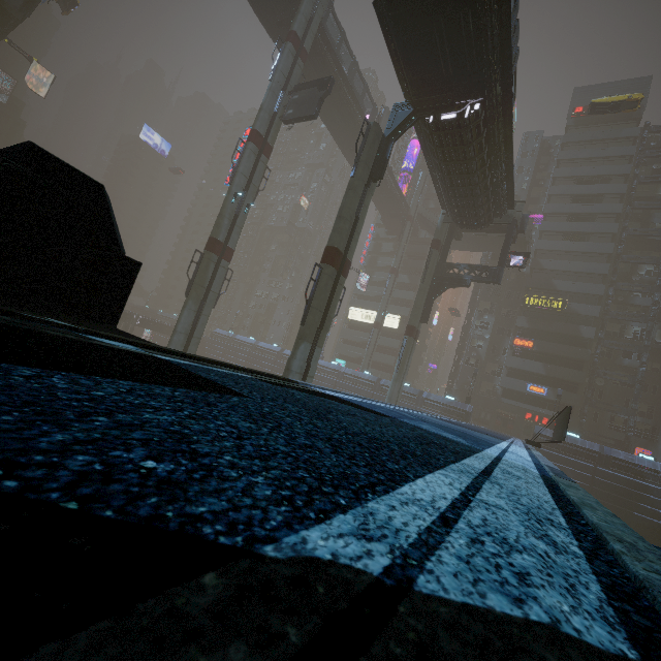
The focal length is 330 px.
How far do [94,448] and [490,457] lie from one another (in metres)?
4.43

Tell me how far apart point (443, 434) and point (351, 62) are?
1662 inches

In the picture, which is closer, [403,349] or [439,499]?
[439,499]

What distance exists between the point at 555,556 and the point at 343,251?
60.8ft

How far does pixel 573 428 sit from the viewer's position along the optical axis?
4350cm

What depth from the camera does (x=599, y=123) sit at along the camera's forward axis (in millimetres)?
49438

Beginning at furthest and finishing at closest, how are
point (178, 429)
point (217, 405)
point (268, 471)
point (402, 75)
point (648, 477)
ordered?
point (648, 477)
point (402, 75)
point (217, 405)
point (178, 429)
point (268, 471)

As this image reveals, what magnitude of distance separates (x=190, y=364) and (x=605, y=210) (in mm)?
60325

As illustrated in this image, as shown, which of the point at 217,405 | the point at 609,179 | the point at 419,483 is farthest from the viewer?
the point at 609,179

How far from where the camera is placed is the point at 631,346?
137ft

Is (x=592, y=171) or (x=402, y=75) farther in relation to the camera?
(x=592, y=171)

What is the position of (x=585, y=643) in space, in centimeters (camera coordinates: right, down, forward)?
(56, 69, 73)

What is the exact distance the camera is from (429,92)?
18656 millimetres

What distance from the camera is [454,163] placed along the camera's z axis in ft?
70.4

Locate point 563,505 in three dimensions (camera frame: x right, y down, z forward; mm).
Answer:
(1760, 1323, 2498)

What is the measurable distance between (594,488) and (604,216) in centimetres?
3647

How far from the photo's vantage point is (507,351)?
49250 millimetres

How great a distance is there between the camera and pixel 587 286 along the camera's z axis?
4444 cm

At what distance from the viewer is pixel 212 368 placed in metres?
3.98

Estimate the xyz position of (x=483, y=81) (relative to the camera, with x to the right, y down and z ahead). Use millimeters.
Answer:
(7925, -12889, 17078)

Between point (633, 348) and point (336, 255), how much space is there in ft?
152

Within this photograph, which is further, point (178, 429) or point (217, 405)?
point (217, 405)

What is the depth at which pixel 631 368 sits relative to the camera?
42.8 meters
